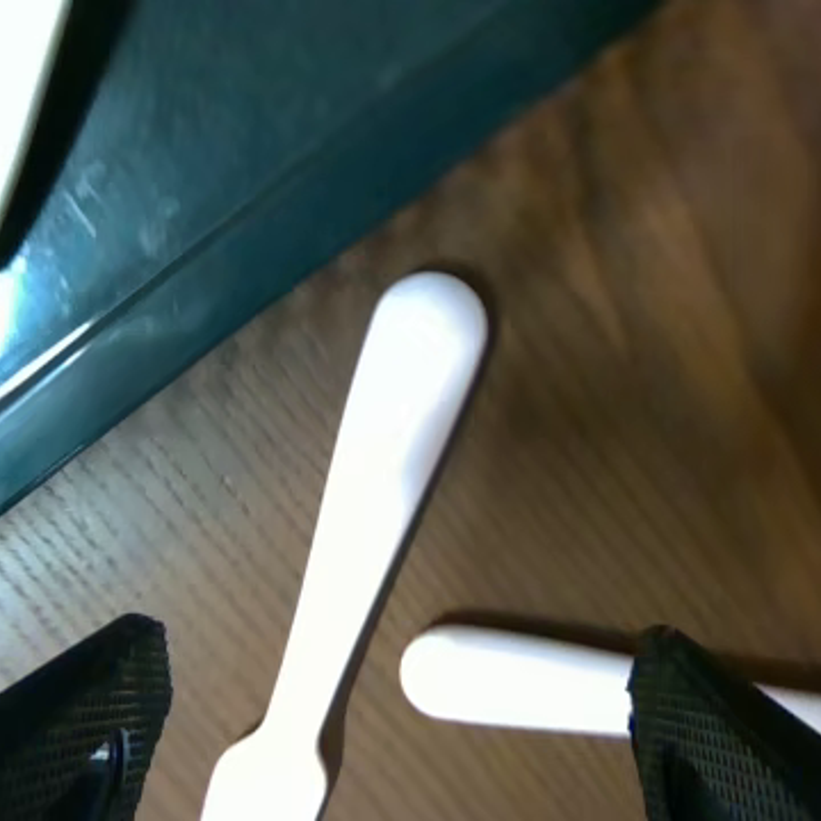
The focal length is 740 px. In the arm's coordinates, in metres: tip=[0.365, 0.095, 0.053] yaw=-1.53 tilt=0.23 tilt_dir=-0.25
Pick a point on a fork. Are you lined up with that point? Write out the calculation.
Fork: pixel (368, 489)
Going straight down, the gripper lands at: (375, 506)
Error right in the image ~ -0.002 m
Error up in the image ~ 0.003 m
Image right, in the arm's axes = (cos(yaw), sin(yaw)) = (cos(-1.53), sin(-1.53)) = (0.041, -0.999)
Image up, in the arm's axes = (-sin(yaw), cos(yaw)) = (0.999, 0.041)
Move = error right * image right + error up * image up = -0.002 * (0.041, -0.999) + 0.003 * (0.999, 0.041) = (0.003, 0.002) m
New position = tip + move = (0.365, 0.095) + (0.003, 0.002) = (0.368, 0.097) m
Length of the move = sqrt(0.003**2 + 0.002**2) = 0.004 m
Lined up (within 0.02 m)? 0.004 < 0.02, so yes
